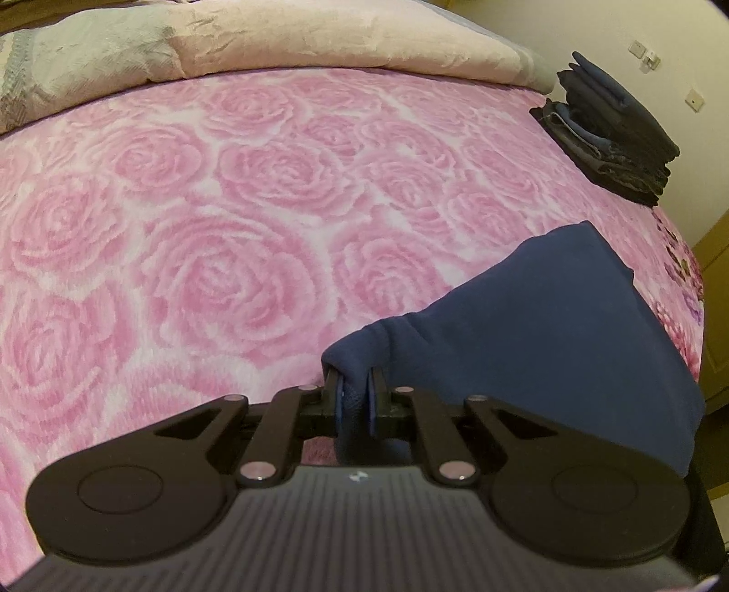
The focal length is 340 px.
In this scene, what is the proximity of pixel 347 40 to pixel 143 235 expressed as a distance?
462mm

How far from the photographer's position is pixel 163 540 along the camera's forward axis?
36 mm

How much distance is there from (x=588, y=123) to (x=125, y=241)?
806mm

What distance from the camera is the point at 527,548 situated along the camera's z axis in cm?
3.6

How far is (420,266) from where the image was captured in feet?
0.86

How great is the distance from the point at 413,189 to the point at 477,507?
310 millimetres

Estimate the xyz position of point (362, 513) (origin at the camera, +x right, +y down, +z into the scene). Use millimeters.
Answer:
(1, 38, 49)

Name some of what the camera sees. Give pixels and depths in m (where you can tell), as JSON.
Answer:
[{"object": "navy garment", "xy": [546, 318]}, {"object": "pink rose blanket", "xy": [227, 227], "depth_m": 0.231}]

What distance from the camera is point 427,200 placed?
1.048 feet

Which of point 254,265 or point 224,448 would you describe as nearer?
point 224,448

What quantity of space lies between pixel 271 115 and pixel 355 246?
207 millimetres

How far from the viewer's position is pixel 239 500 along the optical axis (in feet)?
0.17

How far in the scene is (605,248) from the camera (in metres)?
0.31

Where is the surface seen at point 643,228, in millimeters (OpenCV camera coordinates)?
(602, -136, 519)

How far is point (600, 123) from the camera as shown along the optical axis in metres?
0.50

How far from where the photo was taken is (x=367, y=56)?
0.47 metres

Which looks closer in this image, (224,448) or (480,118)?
(224,448)

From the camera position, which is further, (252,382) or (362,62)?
(362,62)
